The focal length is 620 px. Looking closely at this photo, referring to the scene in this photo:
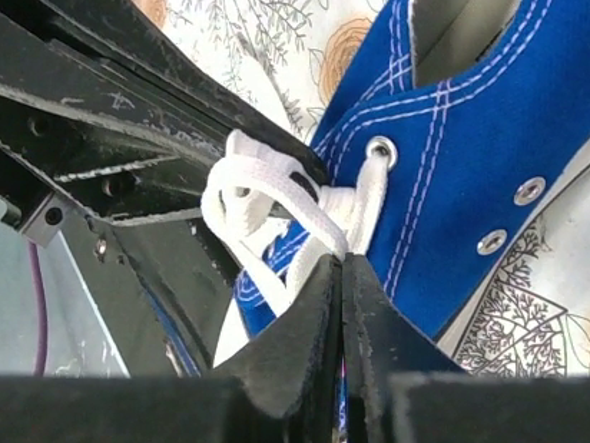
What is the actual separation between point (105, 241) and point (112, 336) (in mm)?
62

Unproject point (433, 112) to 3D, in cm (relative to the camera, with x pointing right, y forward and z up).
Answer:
(3.1, 13.5, 2.4)

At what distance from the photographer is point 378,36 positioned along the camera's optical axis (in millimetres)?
153

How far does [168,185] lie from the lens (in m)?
0.190

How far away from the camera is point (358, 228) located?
0.150m

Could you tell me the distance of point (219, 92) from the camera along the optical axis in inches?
6.23

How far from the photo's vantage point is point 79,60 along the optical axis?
0.510 feet

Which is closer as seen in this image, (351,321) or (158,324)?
(351,321)

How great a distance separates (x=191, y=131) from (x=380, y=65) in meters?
0.050

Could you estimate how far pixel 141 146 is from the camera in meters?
0.171

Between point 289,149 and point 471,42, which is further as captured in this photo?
point 289,149

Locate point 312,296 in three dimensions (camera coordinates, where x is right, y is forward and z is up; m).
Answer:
(0.003, 0.113, -0.013)

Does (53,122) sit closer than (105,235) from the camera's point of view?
Yes

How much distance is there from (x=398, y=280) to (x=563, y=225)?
0.058 m

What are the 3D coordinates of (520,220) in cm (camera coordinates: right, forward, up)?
(5.5, 14.8, 0.0)

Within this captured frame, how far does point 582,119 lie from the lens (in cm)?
12.8

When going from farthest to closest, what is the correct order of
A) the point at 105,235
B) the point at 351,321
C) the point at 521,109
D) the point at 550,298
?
the point at 105,235, the point at 550,298, the point at 521,109, the point at 351,321

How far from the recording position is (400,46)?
145 mm

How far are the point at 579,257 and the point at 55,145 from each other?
0.155m

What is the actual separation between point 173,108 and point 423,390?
0.133m

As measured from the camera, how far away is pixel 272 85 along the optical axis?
0.282 metres

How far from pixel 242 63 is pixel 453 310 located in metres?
0.177

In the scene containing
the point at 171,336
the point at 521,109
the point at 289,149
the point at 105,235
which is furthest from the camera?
the point at 105,235
